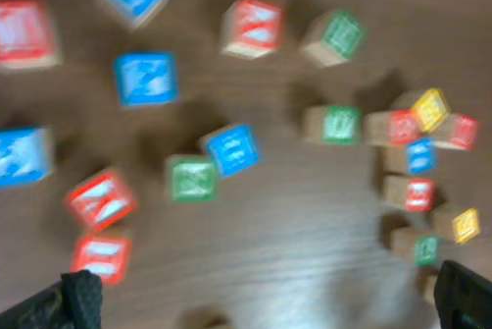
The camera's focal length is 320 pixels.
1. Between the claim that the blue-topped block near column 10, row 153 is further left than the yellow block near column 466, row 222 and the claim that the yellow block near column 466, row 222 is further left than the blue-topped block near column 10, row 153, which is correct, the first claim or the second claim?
the first claim
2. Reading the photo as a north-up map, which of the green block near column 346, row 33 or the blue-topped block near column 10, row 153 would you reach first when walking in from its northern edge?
the green block
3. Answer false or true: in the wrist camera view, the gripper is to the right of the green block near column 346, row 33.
false
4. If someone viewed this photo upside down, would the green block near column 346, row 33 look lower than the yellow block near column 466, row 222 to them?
yes
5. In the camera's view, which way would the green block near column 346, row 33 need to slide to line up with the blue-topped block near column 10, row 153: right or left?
left
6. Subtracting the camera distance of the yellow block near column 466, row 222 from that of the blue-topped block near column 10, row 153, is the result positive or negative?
negative
